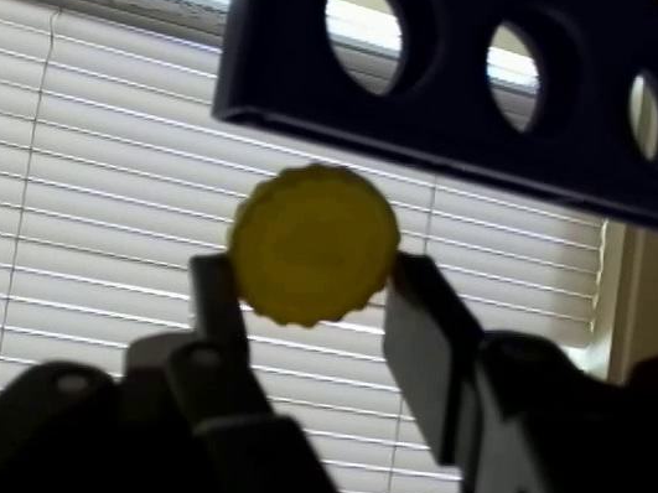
Is the spot at <416, 259> in excess of 300 mm from the lens? no
Is the spot at <202, 311> in excess of 260 mm from the lens? no
Is the spot at <509, 326> in excess of 500 mm from the lens? yes
Is the spot at <352, 150> in excess of 380 mm from the lens? no
